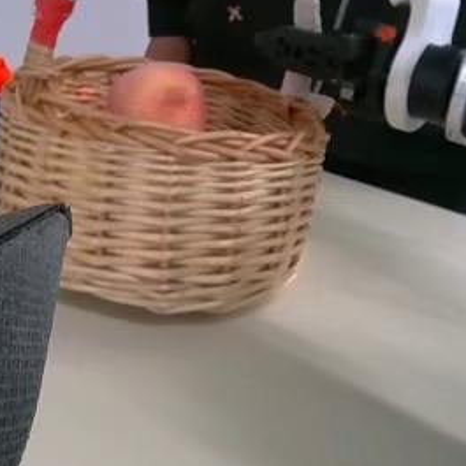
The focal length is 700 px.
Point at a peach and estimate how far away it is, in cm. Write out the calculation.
Location: (160, 90)
Edge pixels: (113, 82), (204, 100)
Size in pixels = sqrt((204 - 113)^2 + (100 - 82)^2) = 93 px
Physical size: about 5.8 cm
Depth = focal length * physical size / size in pixels = 700 * 5.8 / 93 = 43.7 cm
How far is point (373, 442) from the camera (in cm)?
31.9
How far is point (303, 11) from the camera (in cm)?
45.9
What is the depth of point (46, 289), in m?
0.10
